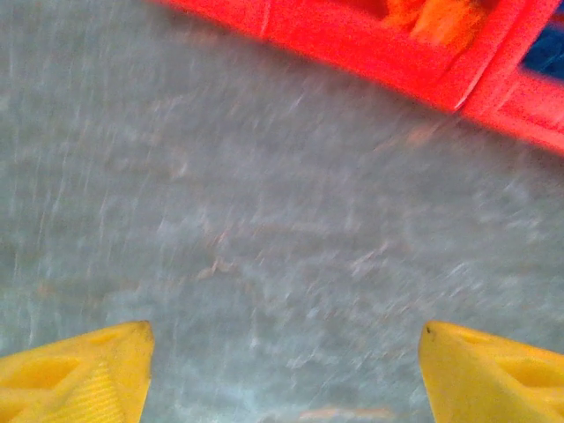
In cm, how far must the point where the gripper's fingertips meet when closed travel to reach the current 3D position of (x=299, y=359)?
12.6

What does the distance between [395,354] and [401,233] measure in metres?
0.071

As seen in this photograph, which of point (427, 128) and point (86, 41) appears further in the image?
point (86, 41)

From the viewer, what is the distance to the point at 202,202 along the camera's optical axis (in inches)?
9.00

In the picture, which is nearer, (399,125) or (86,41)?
(399,125)

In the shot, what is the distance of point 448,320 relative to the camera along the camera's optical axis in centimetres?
20.0

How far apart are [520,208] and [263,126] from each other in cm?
16.8

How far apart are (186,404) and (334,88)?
0.223 metres

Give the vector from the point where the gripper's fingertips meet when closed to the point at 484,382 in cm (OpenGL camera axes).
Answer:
(3.8, 0.2, 2.8)

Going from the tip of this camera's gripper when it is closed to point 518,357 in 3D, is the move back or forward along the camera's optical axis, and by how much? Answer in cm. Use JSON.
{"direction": "back", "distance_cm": 2.3}

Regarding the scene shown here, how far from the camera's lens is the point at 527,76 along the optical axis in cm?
16.8

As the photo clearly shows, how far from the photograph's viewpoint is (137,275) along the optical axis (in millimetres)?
226

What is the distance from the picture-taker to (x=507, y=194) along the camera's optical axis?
0.680ft

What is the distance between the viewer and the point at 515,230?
0.203 m

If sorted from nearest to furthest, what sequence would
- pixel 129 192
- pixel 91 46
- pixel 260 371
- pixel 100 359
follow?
pixel 100 359, pixel 260 371, pixel 129 192, pixel 91 46

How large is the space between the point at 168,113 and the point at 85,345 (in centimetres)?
19.7

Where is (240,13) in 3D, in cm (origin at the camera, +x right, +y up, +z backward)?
(-2.8, 11.8, -20.8)

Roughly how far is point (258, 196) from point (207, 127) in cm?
6.2

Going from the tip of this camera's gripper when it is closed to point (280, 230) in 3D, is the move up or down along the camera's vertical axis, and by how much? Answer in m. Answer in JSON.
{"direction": "up", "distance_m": 0.021}

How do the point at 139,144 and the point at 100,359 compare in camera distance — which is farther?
the point at 139,144

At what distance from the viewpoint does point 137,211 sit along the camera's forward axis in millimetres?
233

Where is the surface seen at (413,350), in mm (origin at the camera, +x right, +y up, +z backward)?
(75, -83, -199)

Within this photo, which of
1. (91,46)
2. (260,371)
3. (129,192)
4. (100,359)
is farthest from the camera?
(91,46)

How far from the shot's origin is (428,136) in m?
0.218

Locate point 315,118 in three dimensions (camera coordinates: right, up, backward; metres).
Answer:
(0.020, 0.060, -0.229)

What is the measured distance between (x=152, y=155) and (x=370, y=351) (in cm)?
19.1

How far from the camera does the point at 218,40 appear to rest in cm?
24.6
